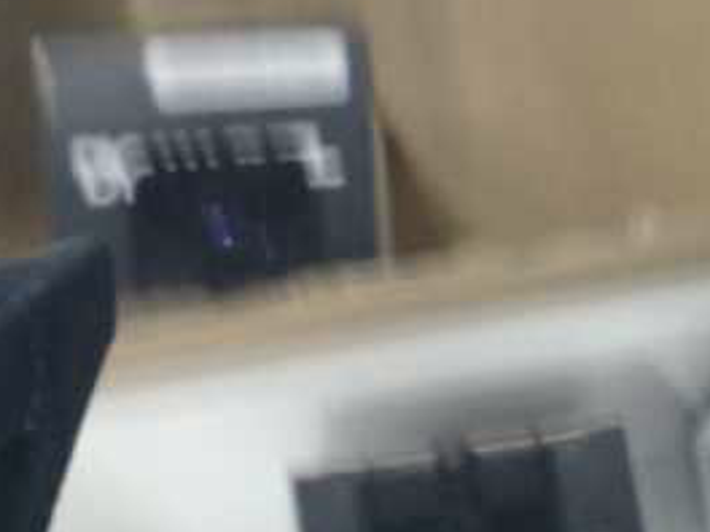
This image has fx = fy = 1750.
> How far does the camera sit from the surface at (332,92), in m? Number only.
0.300
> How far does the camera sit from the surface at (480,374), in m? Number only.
0.302
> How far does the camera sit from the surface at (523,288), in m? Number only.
0.289
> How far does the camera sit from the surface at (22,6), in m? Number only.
0.364
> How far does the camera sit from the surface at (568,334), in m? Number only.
0.303
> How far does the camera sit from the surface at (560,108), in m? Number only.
0.359
